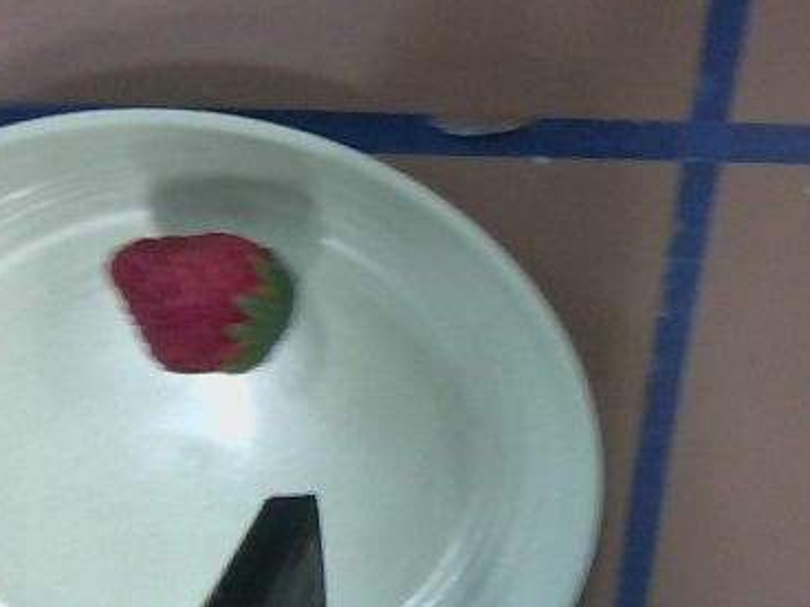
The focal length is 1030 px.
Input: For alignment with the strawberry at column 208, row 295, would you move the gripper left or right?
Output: left
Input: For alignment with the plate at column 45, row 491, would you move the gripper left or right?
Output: left
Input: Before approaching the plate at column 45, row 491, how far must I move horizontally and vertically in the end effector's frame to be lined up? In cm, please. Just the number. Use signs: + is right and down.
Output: [-13.8, 3.4]
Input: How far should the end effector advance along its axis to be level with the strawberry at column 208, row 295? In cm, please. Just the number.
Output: 5.8
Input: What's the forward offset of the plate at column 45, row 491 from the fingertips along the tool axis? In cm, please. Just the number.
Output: 8.4
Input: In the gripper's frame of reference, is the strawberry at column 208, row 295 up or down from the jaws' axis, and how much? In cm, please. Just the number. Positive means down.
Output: -2.1
